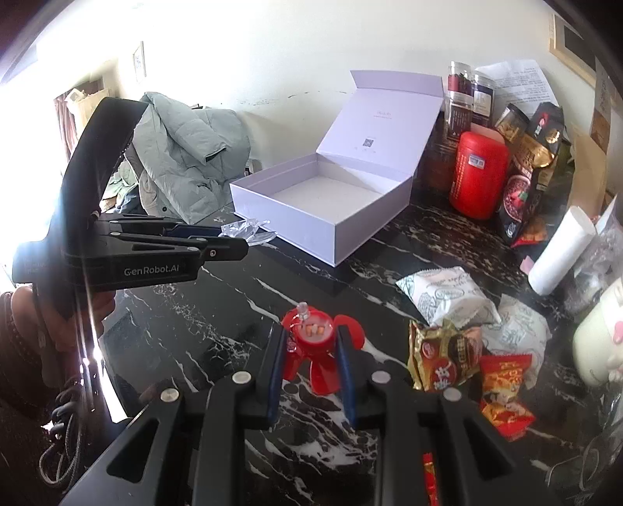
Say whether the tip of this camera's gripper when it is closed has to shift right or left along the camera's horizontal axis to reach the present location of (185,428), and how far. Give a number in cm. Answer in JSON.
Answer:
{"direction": "left", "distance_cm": 4.1}

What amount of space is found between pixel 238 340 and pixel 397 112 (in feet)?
1.688

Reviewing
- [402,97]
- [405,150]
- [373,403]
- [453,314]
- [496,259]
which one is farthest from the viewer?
[402,97]

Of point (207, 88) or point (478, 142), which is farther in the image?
point (207, 88)

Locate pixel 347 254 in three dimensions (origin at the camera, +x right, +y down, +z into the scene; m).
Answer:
(0.050, -0.019, 0.306)

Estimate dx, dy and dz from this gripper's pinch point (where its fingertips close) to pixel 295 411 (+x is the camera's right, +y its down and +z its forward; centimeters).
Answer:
(-1.2, 7.8, 4.0)

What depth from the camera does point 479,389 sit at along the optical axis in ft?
0.521

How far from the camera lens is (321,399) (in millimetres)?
175

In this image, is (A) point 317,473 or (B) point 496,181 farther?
(B) point 496,181

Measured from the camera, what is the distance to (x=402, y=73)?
354mm

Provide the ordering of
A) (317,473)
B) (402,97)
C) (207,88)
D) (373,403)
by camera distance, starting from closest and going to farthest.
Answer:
(373,403) → (317,473) → (402,97) → (207,88)

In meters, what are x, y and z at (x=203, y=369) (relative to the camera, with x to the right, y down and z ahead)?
(-0.100, 0.095, 0.197)

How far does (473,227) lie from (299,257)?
1.030 ft

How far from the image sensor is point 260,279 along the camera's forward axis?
0.929ft

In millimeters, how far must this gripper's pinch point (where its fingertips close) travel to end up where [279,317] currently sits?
118

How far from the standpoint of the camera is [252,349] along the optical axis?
0.214 meters

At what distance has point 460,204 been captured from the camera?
37.5 centimetres

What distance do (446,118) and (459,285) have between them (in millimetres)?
377

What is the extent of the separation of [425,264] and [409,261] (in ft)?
0.072

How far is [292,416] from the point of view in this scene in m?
0.165

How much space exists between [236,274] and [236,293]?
33mm

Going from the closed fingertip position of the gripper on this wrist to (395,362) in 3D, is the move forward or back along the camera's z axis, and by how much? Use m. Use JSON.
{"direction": "forward", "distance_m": 0.066}

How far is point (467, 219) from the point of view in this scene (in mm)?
371

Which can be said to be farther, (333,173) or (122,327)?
(333,173)

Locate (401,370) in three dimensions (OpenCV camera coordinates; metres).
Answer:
(0.082, 0.090, 0.188)

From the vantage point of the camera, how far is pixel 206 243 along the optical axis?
0.155 metres

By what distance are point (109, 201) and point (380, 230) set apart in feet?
7.280
